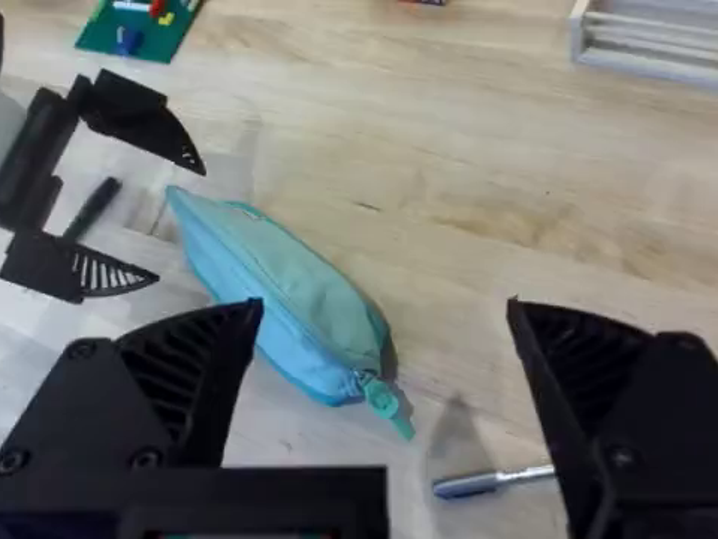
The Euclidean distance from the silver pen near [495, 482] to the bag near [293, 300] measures 7 inches.
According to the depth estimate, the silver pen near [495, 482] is 15 inches from the camera.
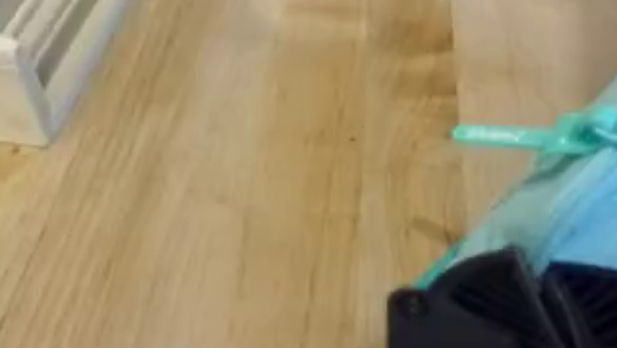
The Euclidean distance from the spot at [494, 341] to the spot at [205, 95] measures 9 inches.
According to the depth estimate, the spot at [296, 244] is 11 inches from the camera.
